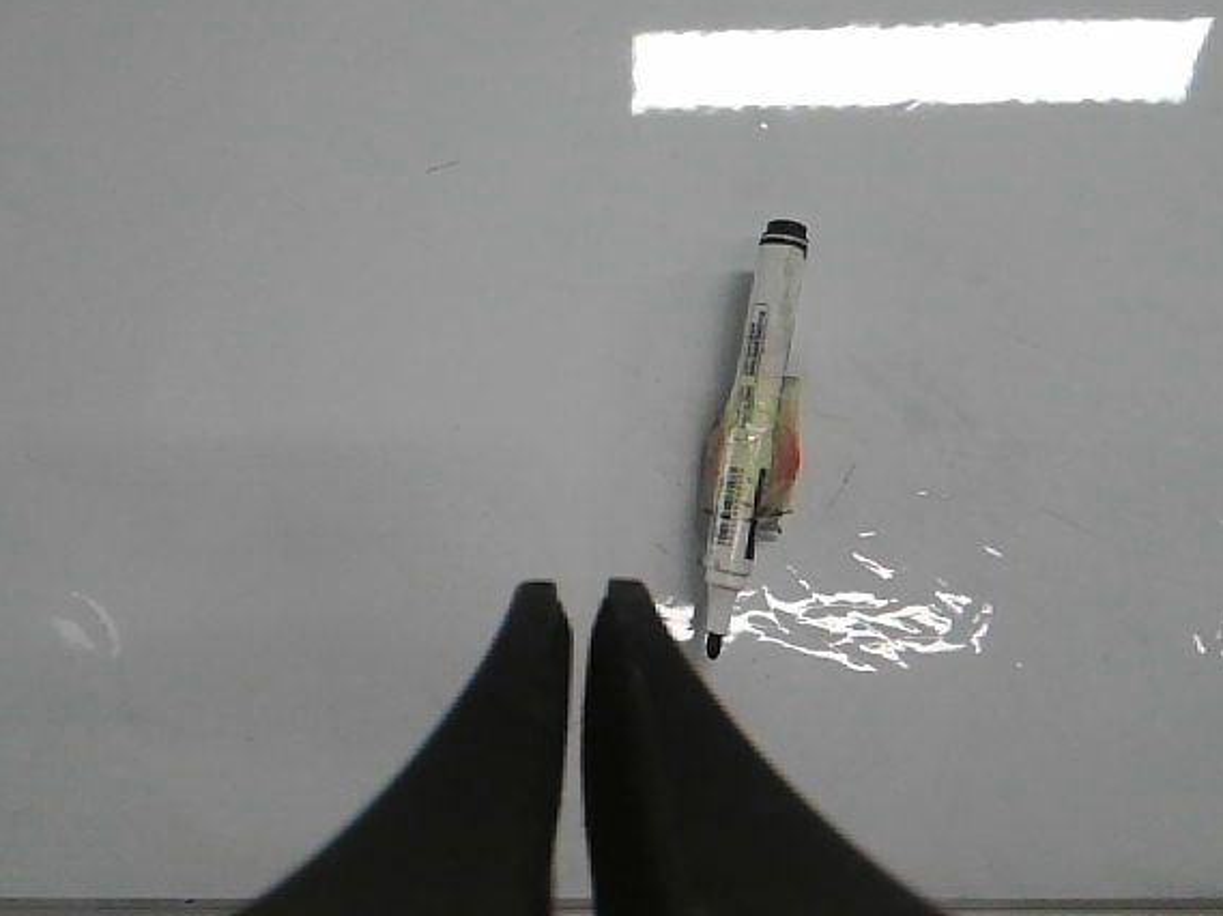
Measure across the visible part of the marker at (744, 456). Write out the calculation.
Physical span ≈ 13.6 cm
Endpoints: (711, 657), (784, 220)
Apparent span = √((784 − 711)² + (657 − 220)²) = 443 px
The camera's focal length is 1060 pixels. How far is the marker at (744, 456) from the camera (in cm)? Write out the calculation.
Depth = focal length × physical span ÷ apparent span = 1060 × 13.6 ÷ 443 = 32.5 cm
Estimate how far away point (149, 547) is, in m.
0.338
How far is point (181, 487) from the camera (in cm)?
34.2
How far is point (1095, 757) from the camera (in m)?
0.333
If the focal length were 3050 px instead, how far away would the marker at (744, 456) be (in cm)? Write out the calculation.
Depth = focal length × physical span ÷ apparent span = 3050 × 13.6 ÷ 443 = 93.6 cm
